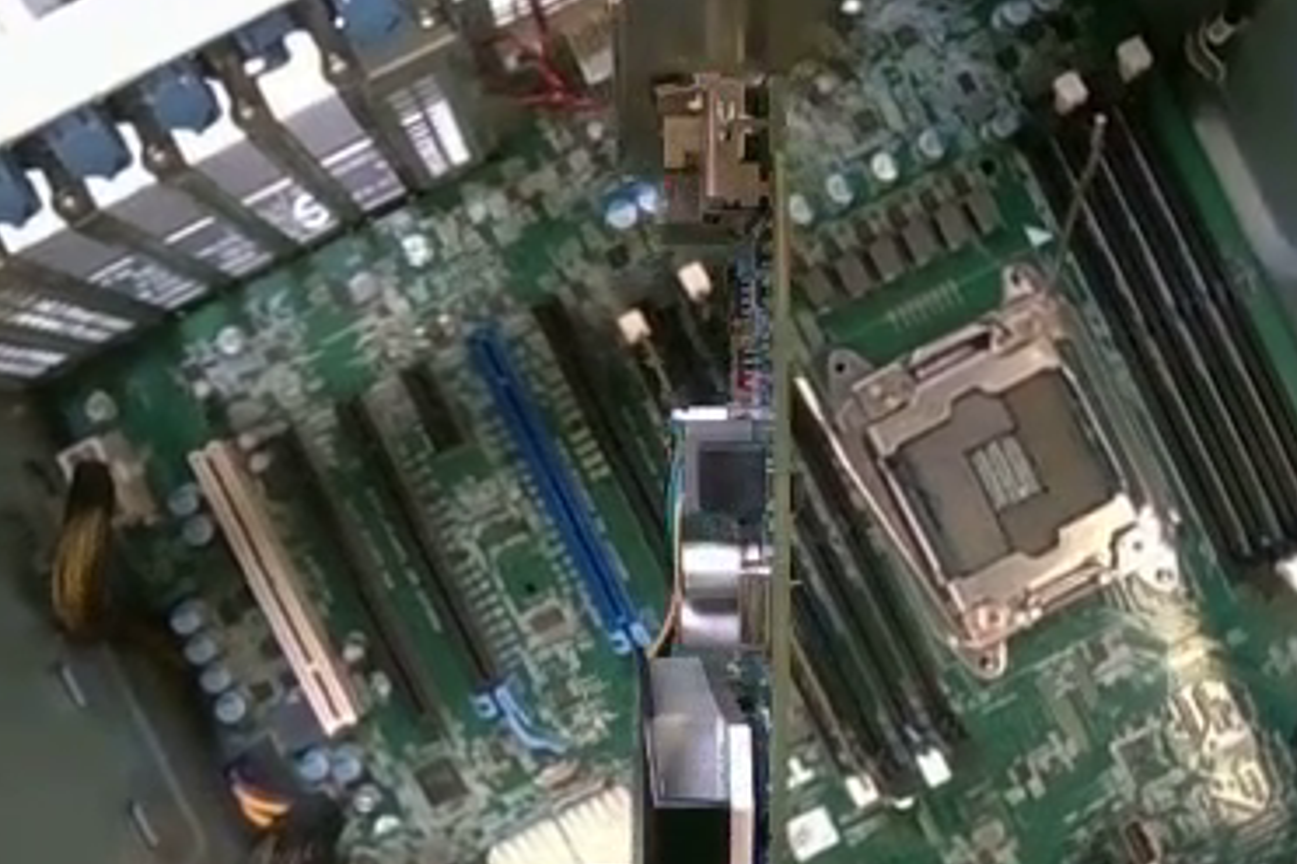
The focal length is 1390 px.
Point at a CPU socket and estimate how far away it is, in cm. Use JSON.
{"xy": [977, 449], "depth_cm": 38.7}
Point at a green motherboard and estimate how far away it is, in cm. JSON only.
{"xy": [1141, 718], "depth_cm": 39.2}
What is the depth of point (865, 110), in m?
0.385
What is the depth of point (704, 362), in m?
0.374
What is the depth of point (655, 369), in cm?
37.6
